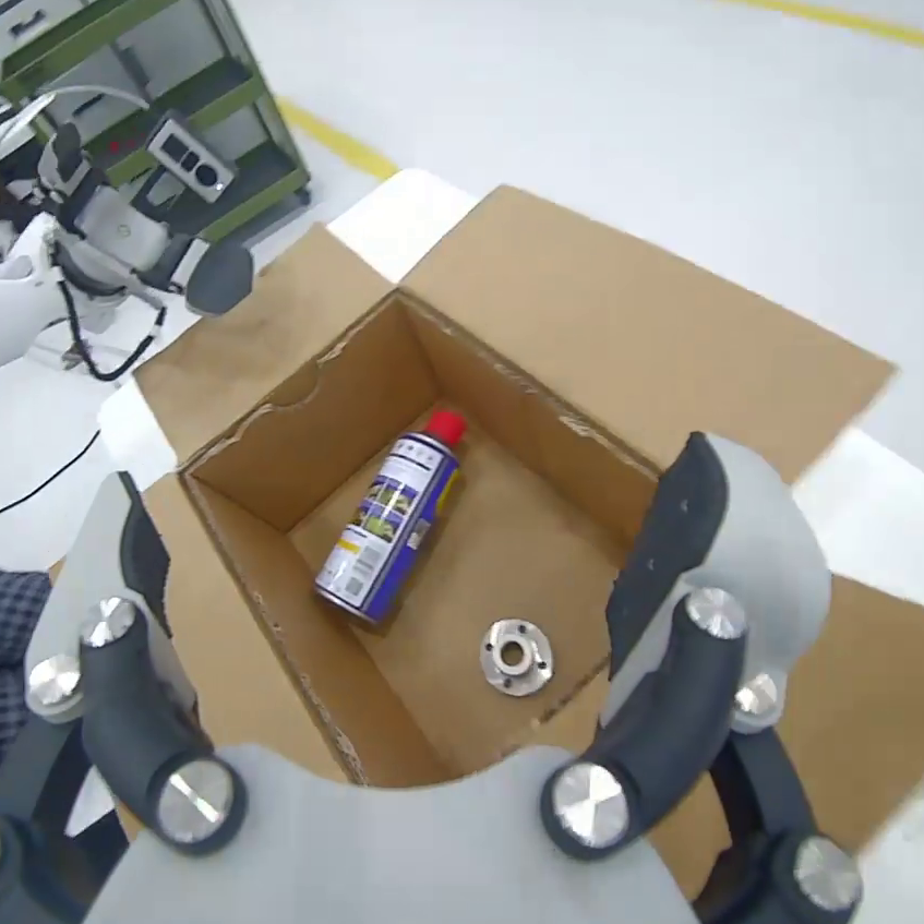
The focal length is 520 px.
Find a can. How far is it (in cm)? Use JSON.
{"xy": [372, 559], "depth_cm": 42.2}
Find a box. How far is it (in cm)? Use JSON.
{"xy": [580, 350], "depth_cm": 33.1}
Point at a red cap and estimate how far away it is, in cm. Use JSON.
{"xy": [445, 427], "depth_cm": 48.4}
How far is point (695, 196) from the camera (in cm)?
144.9
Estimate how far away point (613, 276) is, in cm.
34.3
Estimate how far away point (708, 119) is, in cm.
159.5
